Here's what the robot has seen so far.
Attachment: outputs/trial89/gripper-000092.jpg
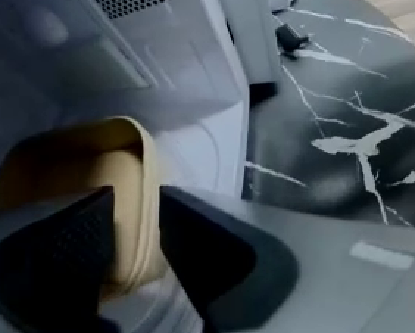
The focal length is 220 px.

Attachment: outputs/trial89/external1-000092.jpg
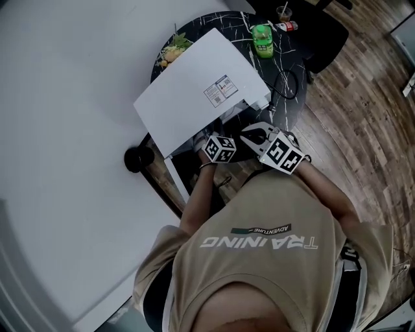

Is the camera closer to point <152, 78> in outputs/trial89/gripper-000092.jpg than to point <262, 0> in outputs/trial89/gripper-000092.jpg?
Nope
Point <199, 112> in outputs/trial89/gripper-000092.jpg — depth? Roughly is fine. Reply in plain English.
Point <199, 112> in outputs/trial89/gripper-000092.jpg sits about 19cm away.
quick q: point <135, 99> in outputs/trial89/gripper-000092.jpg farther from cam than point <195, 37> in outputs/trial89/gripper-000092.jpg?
Yep
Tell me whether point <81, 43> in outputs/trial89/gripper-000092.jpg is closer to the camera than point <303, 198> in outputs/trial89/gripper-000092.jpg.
Yep
